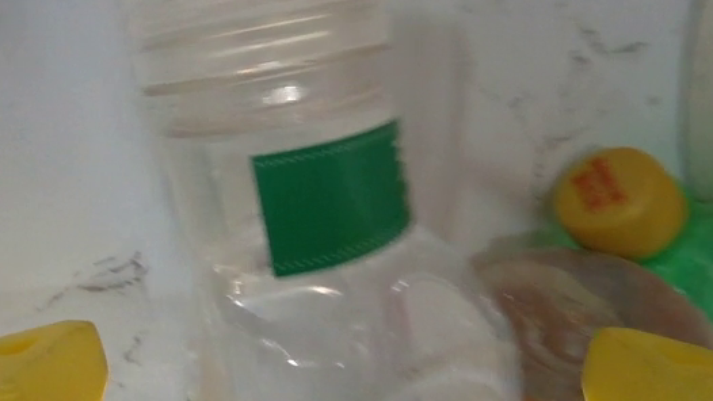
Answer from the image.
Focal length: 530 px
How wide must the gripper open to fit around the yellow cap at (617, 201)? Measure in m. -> Maybe 0.032 m.
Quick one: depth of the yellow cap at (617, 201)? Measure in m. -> Around 0.137 m.
